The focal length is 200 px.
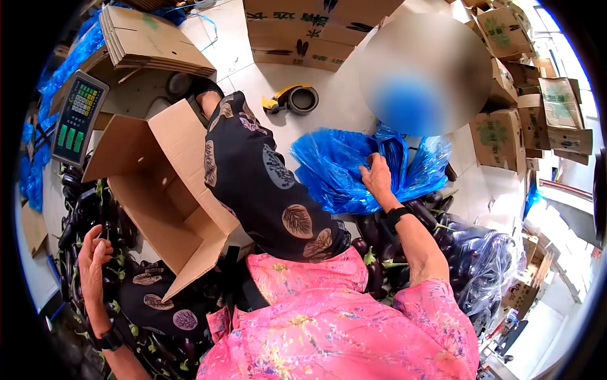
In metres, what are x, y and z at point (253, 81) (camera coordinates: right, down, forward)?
(-0.196, -0.383, 0.546)

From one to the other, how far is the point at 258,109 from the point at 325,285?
538 millimetres

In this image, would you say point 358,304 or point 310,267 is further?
point 310,267

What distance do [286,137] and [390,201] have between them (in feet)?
1.238

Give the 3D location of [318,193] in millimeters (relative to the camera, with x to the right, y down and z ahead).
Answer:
(20, -10, 634)

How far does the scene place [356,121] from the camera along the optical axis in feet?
2.065

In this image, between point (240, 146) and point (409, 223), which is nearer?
point (240, 146)

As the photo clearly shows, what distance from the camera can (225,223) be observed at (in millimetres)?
327

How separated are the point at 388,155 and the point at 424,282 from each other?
0.438m

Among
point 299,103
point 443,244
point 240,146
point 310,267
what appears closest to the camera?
point 240,146

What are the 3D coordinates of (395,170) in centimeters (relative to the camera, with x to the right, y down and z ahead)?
(27.6, -8.6, 59.5)

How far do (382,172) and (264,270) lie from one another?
1.189ft

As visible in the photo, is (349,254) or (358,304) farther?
(349,254)

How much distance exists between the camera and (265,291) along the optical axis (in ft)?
1.025

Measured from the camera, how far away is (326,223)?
35.0 centimetres

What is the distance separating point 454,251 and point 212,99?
1020 mm

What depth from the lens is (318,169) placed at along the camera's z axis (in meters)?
0.581

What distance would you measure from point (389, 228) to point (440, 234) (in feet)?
1.410

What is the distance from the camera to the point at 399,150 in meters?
0.594

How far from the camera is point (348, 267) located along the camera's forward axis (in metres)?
0.365

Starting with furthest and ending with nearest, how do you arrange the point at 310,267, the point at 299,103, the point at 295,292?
the point at 299,103, the point at 310,267, the point at 295,292

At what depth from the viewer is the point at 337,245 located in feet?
1.216

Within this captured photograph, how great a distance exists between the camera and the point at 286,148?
61.7 centimetres
